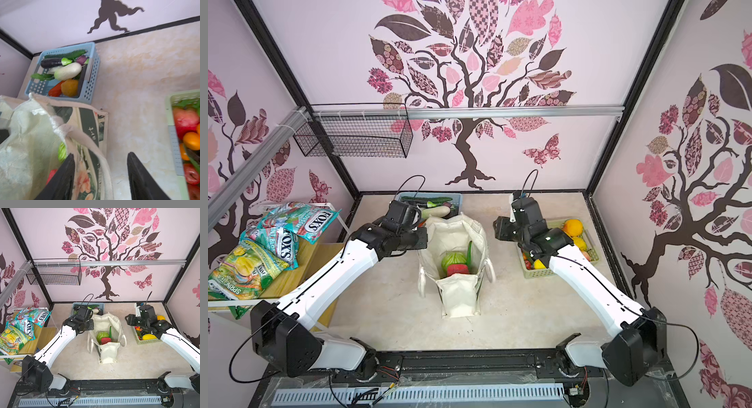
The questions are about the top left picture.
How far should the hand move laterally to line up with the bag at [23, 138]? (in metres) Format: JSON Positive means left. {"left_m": 0.180}
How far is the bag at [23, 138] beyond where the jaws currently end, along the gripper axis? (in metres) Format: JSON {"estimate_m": 0.133}
